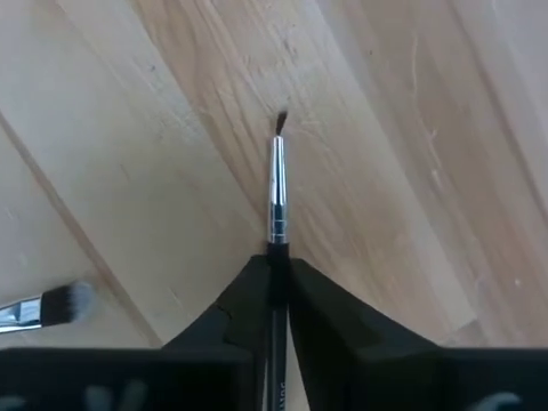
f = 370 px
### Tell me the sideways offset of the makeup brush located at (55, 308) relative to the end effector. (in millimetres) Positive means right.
-51

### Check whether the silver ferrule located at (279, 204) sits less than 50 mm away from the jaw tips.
Yes

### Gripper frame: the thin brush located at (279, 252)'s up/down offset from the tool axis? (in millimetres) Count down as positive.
-16

